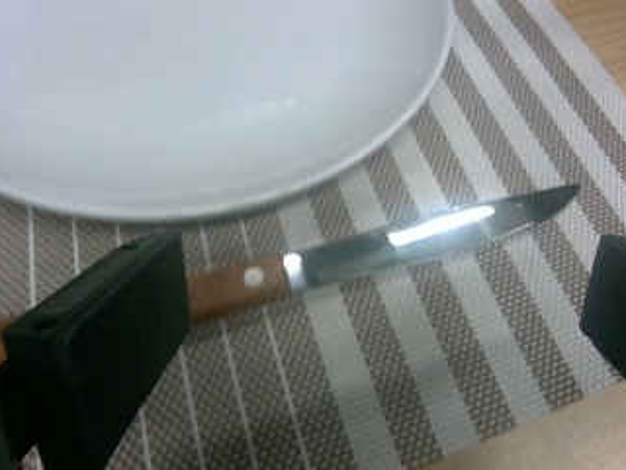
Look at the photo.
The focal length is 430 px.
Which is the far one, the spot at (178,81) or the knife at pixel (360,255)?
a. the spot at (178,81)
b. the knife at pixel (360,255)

a

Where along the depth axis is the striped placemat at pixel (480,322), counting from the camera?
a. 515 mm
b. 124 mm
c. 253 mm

b

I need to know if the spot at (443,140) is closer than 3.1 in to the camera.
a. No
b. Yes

a

